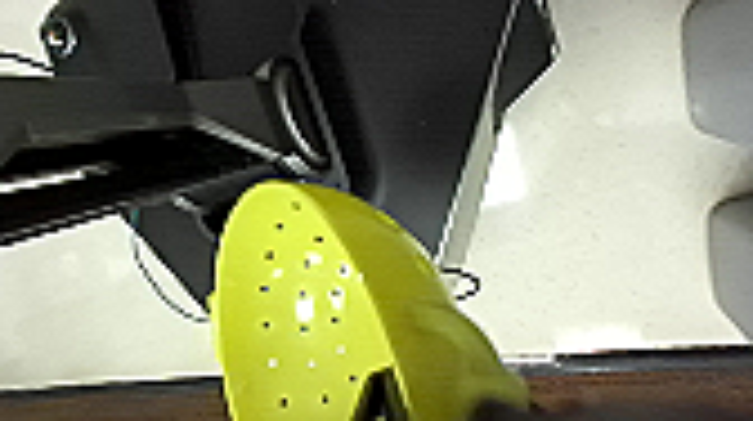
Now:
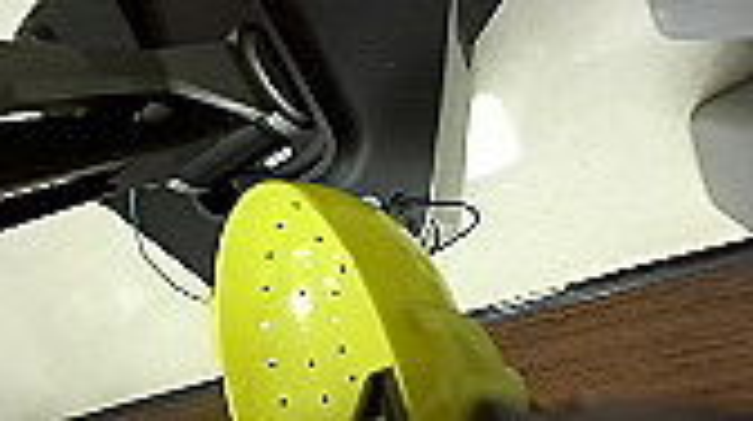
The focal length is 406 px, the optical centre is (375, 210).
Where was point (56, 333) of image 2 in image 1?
[35, 300]
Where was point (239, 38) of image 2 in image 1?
[271, 72]
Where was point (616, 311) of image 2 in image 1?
[600, 390]
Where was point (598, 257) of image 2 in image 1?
[592, 334]
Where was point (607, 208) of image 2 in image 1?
[609, 286]
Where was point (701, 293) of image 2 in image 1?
[690, 390]
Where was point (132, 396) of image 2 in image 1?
[102, 378]
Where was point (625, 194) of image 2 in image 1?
[630, 277]
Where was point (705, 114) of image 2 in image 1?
[726, 214]
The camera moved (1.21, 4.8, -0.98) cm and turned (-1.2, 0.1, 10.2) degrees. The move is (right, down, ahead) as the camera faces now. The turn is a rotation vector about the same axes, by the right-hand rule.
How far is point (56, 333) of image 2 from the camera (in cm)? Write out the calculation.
Match in image 1: (35, 300)
Lens distortion: small
Corrected for the turn = (35, 300) rotated by (1.2, -0.1, -10.2) degrees = (56, 350)
Disparity in y = 350 - 333 = 17 px
Pixels from centre = 350 - 210 = 140 px
Depth = (focal length * move down - pixels from centre * move ahead) / disparity = (406 * 4.8 - 140 * (-0.98)) / 17 = (1948.8 - (-137.2)) / 17 = 2086 / 17 = 122.7 cm
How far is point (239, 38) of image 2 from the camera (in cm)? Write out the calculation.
Match in image 1: (271, 72)
Lens distortion: small
Corrected for the turn = (271, 72) rotated by (1.2, -0.1, -10.2) degrees = (246, 83)
Disparity in y = 83 - 38 = 45 px
Pixels from centre = 83 - 210 = -127 px
Depth = (focal length * move down - pixels from centre * move ahead) / disparity = (406 * 4.8 - (-127) * (-0.98)) / 45 = (1948.8 - 124.46) / 45 = 1824.34 / 45 = 40.5 cm
